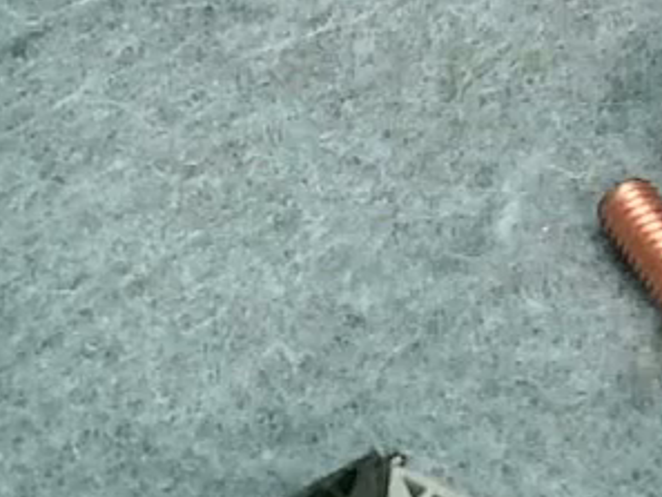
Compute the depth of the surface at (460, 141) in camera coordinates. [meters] 0.158 m.
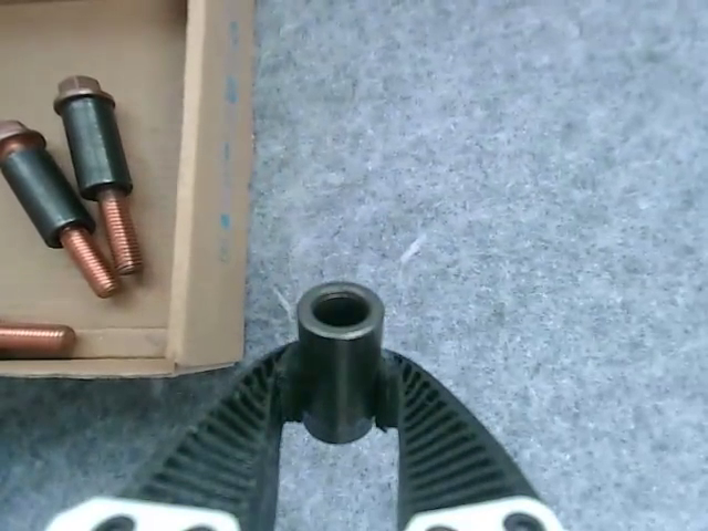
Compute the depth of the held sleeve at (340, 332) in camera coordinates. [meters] 0.103 m.
